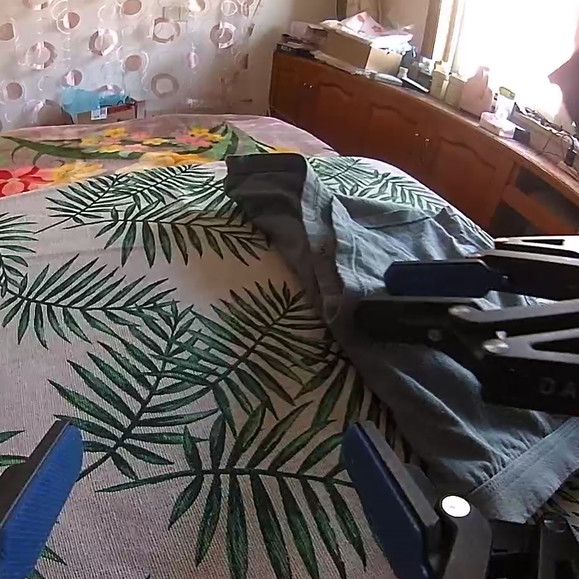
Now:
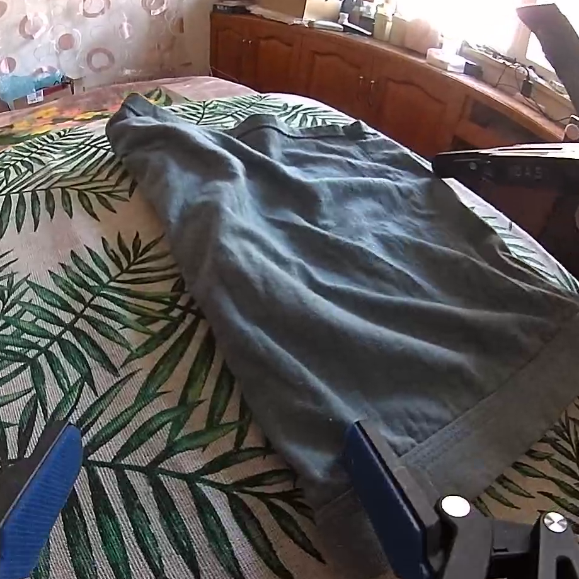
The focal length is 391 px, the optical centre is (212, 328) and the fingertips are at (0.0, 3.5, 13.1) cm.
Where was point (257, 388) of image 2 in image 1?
[411, 420]
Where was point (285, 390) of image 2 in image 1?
[431, 420]
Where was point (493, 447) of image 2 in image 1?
[551, 471]
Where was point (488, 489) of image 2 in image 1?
[543, 505]
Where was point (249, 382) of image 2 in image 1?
[405, 416]
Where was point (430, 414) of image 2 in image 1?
[514, 443]
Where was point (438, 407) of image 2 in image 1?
[517, 439]
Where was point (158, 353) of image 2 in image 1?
[322, 389]
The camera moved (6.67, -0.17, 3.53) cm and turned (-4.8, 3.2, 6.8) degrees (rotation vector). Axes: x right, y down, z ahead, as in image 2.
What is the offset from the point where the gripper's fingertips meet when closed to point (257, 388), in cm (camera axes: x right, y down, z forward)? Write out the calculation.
Same point in image 1: (411, 420)
Lens distortion: too large to triangulate
Depth ≈ 13.2 cm
Right of the camera = (x − centre x) × depth ÷ focal length = (257 − 212) × 13.2 ÷ 391 = 1.5 cm
Down from the camera = (y − centre y) × depth ÷ focal length = (388 − 328) × 13.2 ÷ 391 = 2.0 cm
From the fingertips = (right, down, depth) − fingertips = (1.5, 2.0, 13.2) − (0.0, 3.5, 13.1) = (1.5, -1.5, 0.1) cm
Between the fingers? maybe
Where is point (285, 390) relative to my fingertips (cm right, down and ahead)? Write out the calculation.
Same point in image 1: (431, 420)
Lens distortion: too large to triangulate
Depth ≈ 12.6 cm
Right of the camera = (x − centre x) × depth ÷ focal length = (285 − 212) × 12.6 ÷ 391 = 2.4 cm
Down from the camera = (y − centre y) × depth ÷ focal length = (390 − 328) × 12.6 ÷ 391 = 2.0 cm
From the fingertips = (right, down, depth) − fingertips = (2.4, 2.0, 12.6) − (0.0, 3.5, 13.1) = (2.4, -1.5, -0.5) cm
Between the fingers? maybe
